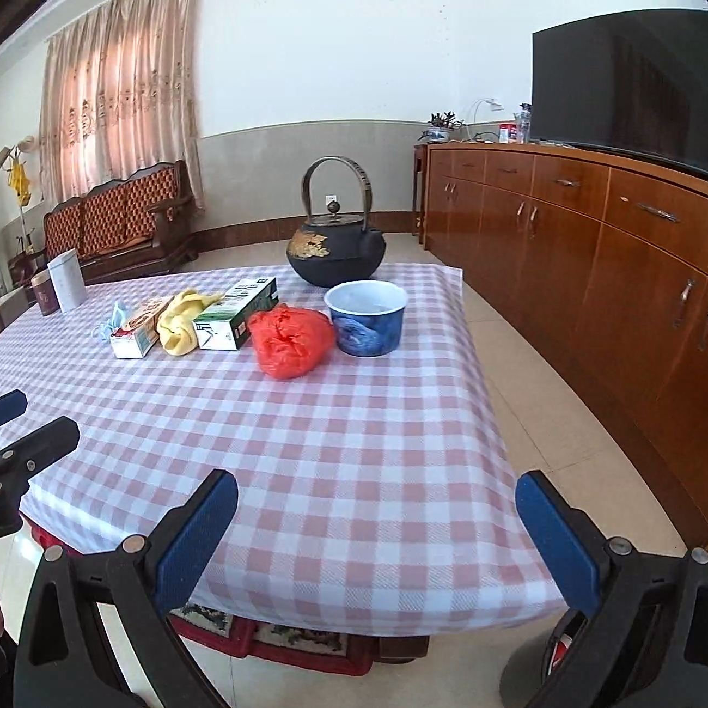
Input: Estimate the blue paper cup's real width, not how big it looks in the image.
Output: About 2.6 in
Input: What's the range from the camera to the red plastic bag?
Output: About 11.3 in
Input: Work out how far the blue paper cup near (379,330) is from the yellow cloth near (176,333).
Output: About 8.9 in
